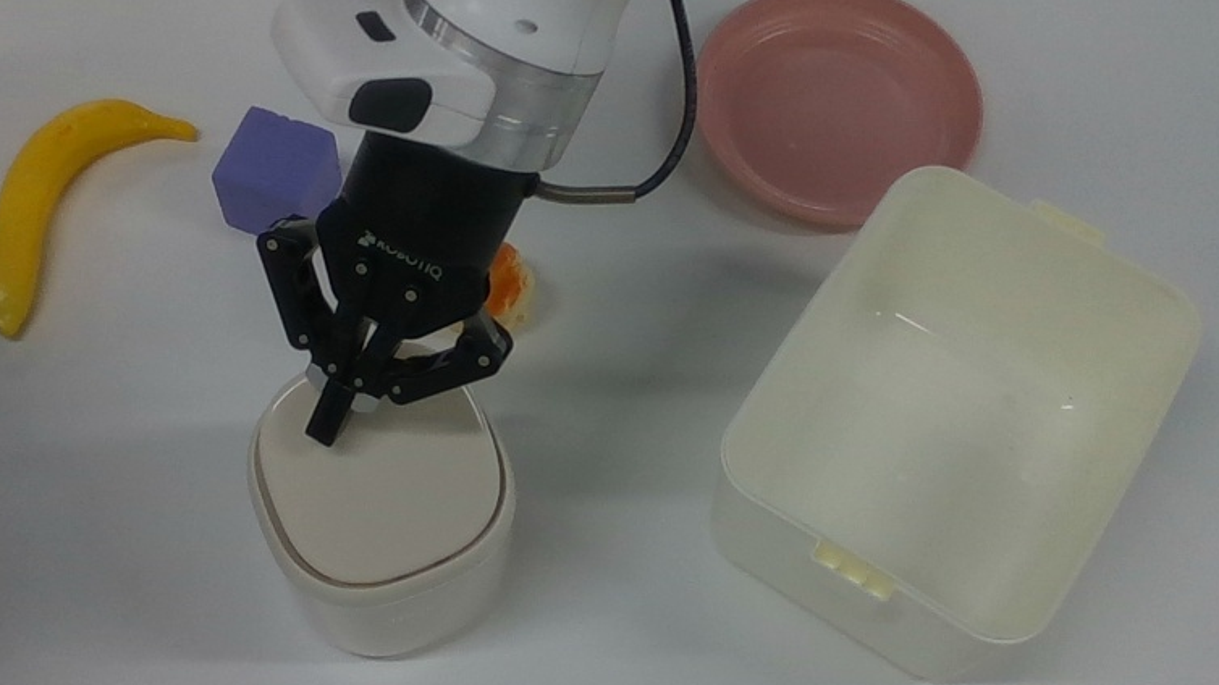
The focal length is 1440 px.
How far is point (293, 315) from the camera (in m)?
0.671
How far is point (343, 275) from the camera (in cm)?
64.7
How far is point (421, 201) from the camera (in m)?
0.601
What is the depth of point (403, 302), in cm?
64.5
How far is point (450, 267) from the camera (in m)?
0.621
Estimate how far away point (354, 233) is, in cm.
64.5
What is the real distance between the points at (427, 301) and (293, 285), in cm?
6.5
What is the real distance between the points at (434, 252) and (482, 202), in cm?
3.0
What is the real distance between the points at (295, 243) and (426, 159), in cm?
10.0
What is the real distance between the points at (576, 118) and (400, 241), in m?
0.090
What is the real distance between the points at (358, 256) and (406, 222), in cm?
4.5
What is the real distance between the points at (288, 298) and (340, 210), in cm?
5.2
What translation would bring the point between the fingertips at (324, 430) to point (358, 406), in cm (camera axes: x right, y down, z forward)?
1.9, -1.2, -2.0
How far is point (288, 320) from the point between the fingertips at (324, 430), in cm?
6.6
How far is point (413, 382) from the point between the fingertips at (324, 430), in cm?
6.6
